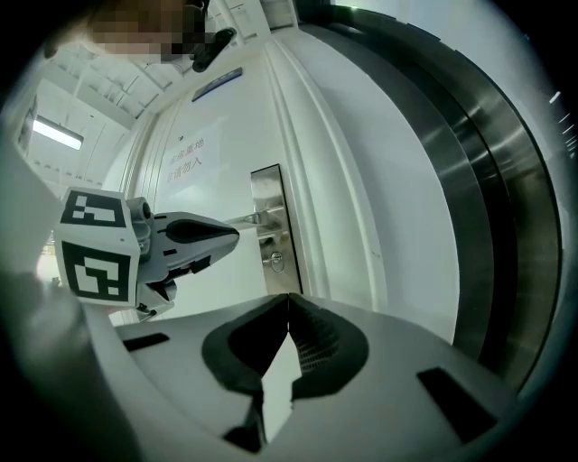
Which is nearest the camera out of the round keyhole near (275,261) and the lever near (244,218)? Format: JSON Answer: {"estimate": "lever"}
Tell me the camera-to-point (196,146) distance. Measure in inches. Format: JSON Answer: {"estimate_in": 14.3}
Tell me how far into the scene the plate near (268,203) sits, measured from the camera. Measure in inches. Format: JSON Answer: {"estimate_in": 10.6}
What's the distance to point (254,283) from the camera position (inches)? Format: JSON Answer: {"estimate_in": 10.2}
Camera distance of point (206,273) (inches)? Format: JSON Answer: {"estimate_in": 11.4}
